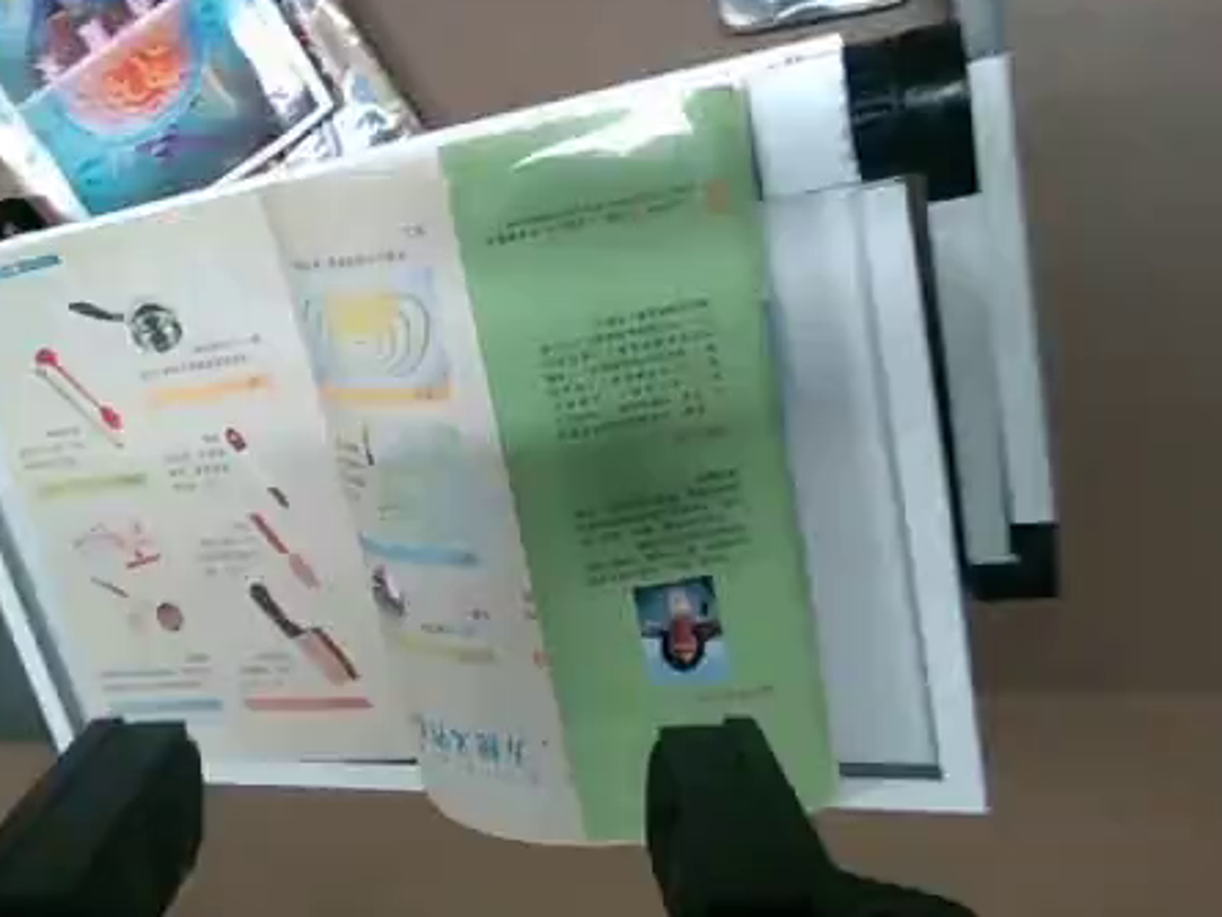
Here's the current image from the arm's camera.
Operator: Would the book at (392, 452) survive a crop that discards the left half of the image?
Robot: No
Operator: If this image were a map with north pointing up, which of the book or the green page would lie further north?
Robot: The green page
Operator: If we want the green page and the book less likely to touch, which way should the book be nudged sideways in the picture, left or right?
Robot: Left
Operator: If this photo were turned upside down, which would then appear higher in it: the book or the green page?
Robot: The book
